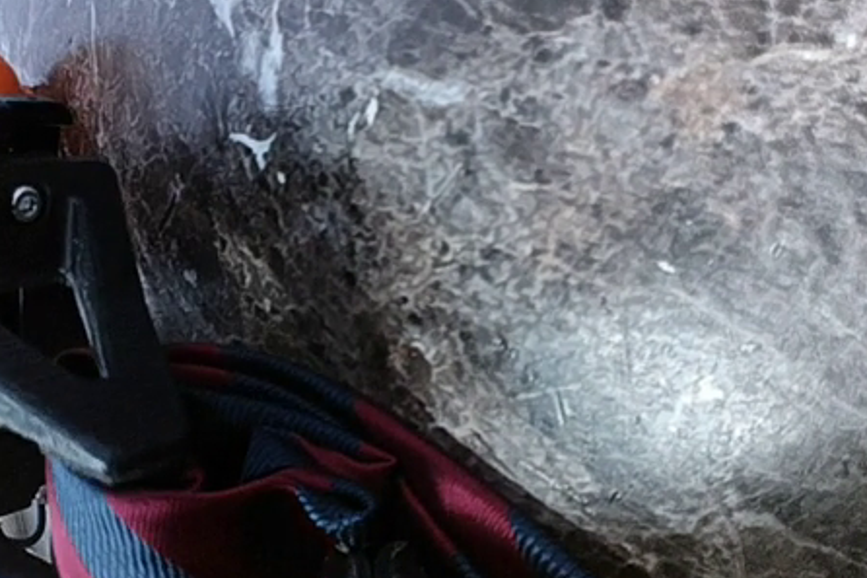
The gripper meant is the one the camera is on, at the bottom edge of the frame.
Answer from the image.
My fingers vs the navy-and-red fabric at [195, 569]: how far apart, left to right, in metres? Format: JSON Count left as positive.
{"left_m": 0.024}

